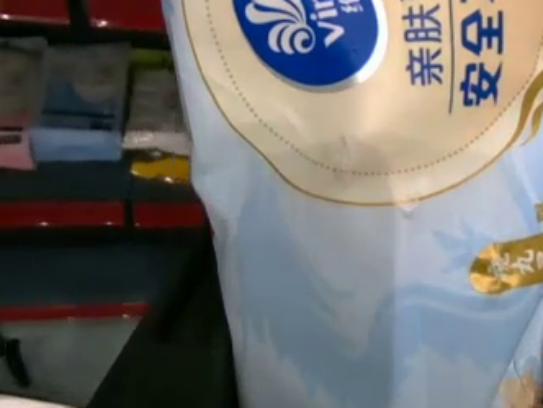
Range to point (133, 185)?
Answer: I'd say 820 mm.
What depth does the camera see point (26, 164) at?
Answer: Looks like 794 mm.
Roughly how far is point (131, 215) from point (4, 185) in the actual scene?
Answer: I get 175 mm.
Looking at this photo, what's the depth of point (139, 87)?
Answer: Around 849 mm.
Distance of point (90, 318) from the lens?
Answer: I'd say 1181 mm.
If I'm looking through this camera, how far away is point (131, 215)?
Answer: 825 mm from the camera.
